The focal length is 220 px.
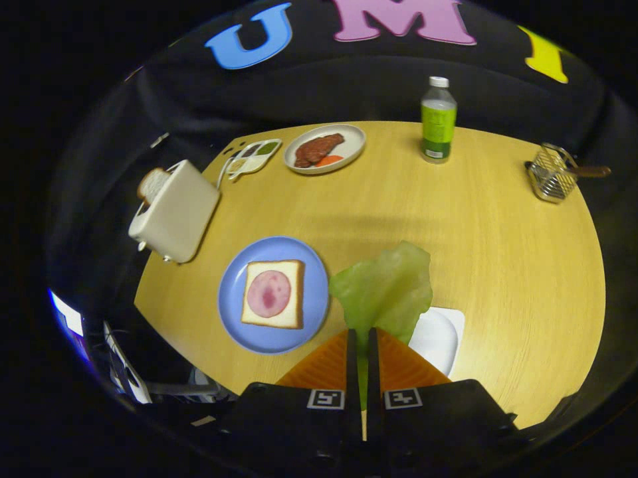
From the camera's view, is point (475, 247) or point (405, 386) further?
point (475, 247)

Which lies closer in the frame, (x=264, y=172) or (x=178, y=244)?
(x=178, y=244)

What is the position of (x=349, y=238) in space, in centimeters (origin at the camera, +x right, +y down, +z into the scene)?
(5.0, -0.2, 35.6)

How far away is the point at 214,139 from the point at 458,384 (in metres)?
1.183

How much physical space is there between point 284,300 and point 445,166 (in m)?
0.419

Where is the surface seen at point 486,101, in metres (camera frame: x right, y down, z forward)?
(0.423, -0.457, 0.343)

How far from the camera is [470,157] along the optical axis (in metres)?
0.362

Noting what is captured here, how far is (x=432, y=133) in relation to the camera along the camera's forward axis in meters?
0.320

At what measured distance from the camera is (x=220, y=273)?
0.417 m

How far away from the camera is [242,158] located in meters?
0.618

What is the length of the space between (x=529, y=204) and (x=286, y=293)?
46.9 centimetres

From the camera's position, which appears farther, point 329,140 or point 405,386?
point 329,140

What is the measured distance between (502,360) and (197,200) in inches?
26.93

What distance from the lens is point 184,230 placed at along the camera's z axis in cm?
43.6

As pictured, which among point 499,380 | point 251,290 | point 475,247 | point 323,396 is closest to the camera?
point 323,396

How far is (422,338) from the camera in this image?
0.750 feet

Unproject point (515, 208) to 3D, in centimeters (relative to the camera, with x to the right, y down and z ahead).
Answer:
(34.1, -6.9, 26.7)

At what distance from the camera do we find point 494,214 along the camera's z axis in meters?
0.280

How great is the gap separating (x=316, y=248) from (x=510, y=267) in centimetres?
31.7

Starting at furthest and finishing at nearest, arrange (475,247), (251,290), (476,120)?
(476,120)
(251,290)
(475,247)

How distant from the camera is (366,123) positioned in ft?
1.812

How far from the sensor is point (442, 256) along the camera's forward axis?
0.282m

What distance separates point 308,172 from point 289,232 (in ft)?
0.527
